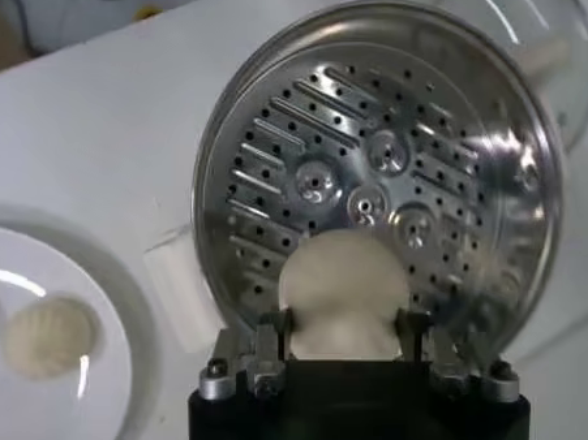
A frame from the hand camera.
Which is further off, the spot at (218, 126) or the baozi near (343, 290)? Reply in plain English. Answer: As for the spot at (218, 126) and the baozi near (343, 290), the farther away is the spot at (218, 126).
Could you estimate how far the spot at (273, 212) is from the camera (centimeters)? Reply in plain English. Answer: Relative to the camera, the spot at (273, 212) sits at a depth of 35.7 cm.
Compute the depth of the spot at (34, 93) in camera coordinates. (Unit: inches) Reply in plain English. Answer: From where the picture was taken, the spot at (34, 93) is about 17.9 in away.
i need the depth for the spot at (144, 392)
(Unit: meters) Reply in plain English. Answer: Seen from the camera, the spot at (144, 392) lies at a depth of 0.493 m.
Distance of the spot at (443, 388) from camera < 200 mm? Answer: yes
